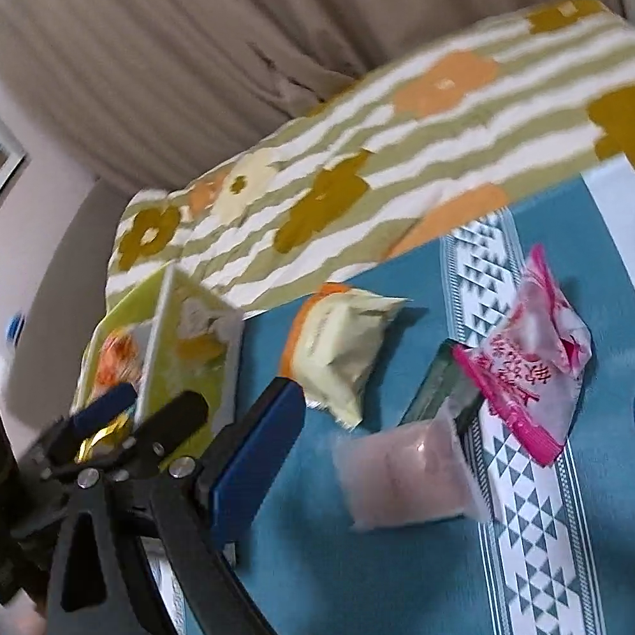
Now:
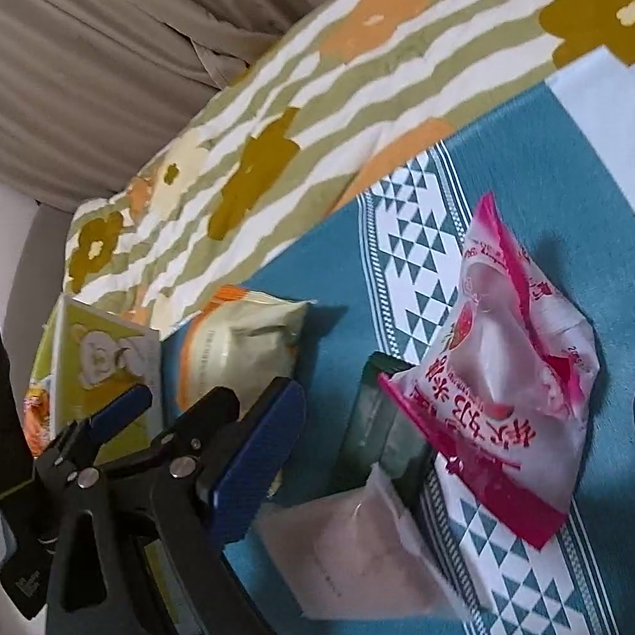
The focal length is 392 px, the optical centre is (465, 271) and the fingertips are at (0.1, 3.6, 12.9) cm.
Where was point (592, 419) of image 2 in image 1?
[585, 385]
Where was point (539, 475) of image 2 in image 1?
[549, 408]
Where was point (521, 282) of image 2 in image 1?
[552, 297]
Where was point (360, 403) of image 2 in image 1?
[433, 369]
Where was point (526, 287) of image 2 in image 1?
[554, 301]
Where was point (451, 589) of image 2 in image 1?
[480, 494]
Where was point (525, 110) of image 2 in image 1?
[566, 194]
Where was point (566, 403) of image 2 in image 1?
[569, 365]
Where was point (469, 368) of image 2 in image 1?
[517, 337]
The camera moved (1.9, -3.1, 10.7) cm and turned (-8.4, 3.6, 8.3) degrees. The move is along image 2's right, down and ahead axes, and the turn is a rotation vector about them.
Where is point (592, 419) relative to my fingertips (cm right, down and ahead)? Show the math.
In image 1: (585, 385)
Lens distortion: large, but it has little effect on this depth
With the camera's turn undone = (585, 385) rotated by (8.4, -3.6, -8.3) degrees = (566, 308)
Shift in y = 308 - 419 = -111 px
Pixels from centre = 308 - 271 = 37 px
Depth = (focal length × move down - pixels from centre × move ahead) / shift = (392 × (-3.1) - 37 × 10.7) / (-111) = (-1215.2 - 395.9) / (-111) = -1611.1 / (-111) = 14.5 cm
Right of the camera ≈ 5.2 cm
Down from the camera ≈ 6.0 cm
From the fingertips = (right, down, depth) - fingertips = (5.2, 6.0, 14.5) - (0.1, 3.6, 12.9) = (5.1, 2.4, 1.6) cm
Is that point where the fingertips would close? no
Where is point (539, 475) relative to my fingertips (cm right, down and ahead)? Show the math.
In image 1: (549, 408)
Lens distortion: too large to triangulate
Depth by eye ≈ 12.7 cm
Right of the camera ≈ 2.7 cm
Down from the camera ≈ 7.4 cm
From the fingertips = (right, down, depth) - fingertips = (2.7, 7.4, 12.7) - (0.1, 3.6, 12.9) = (2.6, 3.8, -0.2) cm
Is that point where the fingertips would close? no
